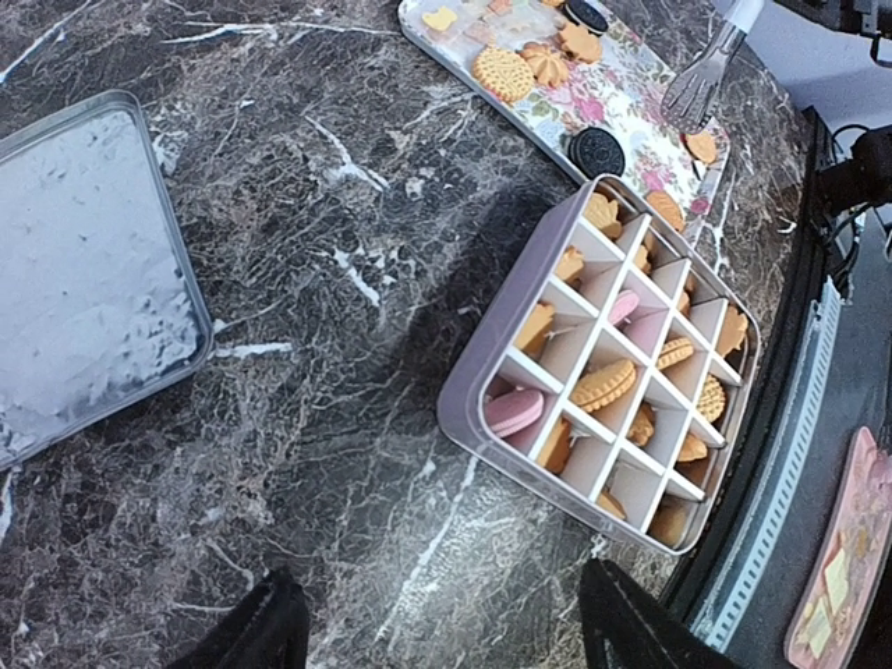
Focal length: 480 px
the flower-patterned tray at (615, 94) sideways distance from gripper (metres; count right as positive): +0.154
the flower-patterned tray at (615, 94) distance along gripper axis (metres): 0.356
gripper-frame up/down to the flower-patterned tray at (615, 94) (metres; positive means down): -0.134
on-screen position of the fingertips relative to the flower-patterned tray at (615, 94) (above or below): below
